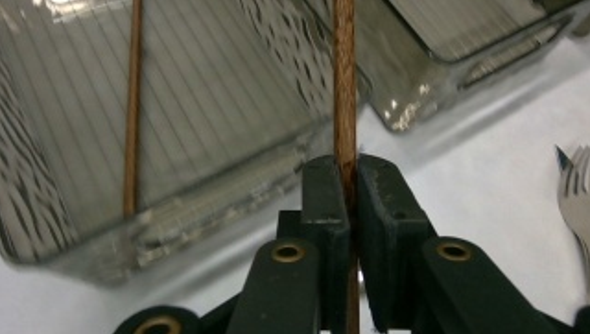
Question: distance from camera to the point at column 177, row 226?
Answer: 180 millimetres, roughly.

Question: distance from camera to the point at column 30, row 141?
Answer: 222 millimetres, roughly.

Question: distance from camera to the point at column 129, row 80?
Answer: 254 millimetres, roughly.

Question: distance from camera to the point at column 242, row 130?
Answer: 247 millimetres, roughly.

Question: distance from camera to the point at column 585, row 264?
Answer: 229 millimetres, roughly.

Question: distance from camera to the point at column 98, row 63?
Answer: 260 millimetres, roughly.

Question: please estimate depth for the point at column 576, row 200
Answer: Approximately 243 millimetres.

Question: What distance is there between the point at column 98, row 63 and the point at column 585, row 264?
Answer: About 324 millimetres.

